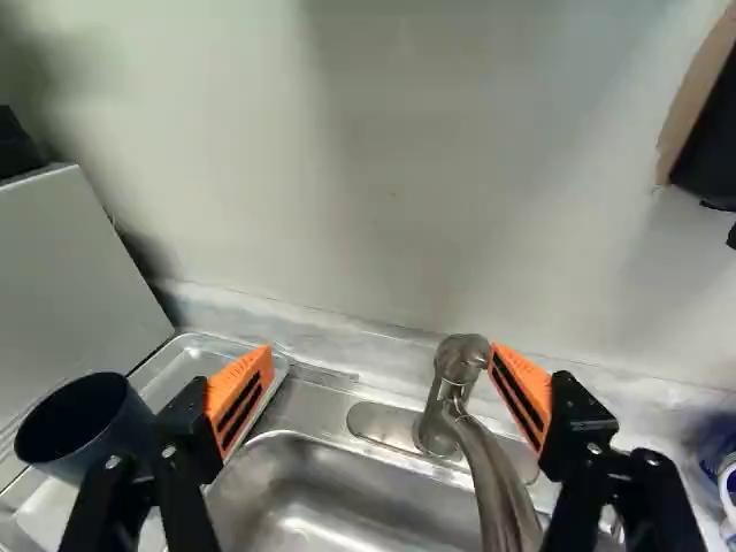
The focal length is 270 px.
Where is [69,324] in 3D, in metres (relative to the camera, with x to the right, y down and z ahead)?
(-0.400, 0.050, 0.347)

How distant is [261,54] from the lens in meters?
0.266

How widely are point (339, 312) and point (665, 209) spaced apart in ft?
1.319

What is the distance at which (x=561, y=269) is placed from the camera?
310mm

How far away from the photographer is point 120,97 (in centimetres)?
33.2

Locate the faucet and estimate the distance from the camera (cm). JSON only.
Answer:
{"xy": [483, 467], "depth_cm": 18.9}

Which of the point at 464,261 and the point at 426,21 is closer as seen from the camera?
the point at 426,21

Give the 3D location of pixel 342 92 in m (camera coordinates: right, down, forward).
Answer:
(-0.035, -0.190, 0.267)

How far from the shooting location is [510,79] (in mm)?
228

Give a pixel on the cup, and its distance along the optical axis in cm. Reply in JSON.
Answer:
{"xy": [86, 419], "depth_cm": 27.1}

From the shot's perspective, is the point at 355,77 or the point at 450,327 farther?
the point at 450,327

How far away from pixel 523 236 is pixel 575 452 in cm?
24.5

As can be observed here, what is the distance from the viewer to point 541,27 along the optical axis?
0.669 feet

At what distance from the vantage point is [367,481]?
39.9 cm

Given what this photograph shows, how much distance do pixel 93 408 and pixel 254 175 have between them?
0.306m

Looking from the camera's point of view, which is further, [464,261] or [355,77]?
[464,261]

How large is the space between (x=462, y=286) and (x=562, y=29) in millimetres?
253

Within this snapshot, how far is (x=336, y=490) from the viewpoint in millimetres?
433

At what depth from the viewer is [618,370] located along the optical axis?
36.5cm
